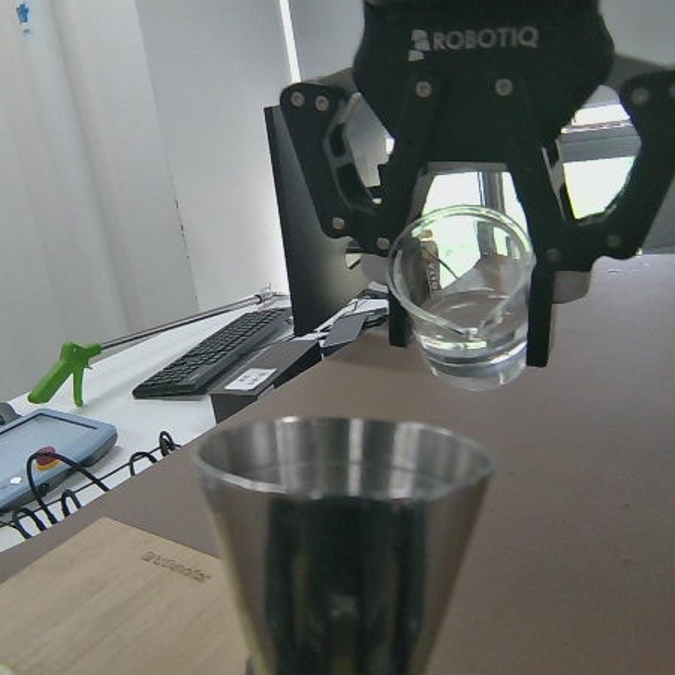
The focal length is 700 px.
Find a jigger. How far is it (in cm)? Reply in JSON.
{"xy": [341, 518], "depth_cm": 8.9}
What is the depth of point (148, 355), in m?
1.49
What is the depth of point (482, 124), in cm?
24.1
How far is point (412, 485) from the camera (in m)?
0.12
